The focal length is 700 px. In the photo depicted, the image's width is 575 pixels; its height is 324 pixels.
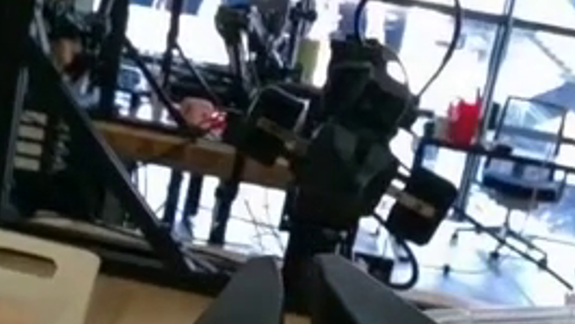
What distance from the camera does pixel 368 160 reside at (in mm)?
575

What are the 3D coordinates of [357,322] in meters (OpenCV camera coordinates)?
(0.008, 0.018, 0.081)

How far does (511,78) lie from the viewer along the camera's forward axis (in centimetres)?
471.0

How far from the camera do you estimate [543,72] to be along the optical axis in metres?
4.69

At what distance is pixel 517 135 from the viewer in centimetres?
466.5

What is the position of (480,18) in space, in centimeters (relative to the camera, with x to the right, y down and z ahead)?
(124.3, -93.0, 468.3)

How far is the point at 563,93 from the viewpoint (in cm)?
468.9

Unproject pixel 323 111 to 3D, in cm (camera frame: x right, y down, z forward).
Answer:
(3.1, -4.6, 64.5)

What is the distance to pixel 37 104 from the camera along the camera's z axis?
29.73 inches

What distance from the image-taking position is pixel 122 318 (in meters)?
0.64

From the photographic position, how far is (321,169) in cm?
58.0

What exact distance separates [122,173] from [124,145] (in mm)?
1094

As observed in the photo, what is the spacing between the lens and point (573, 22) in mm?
4652
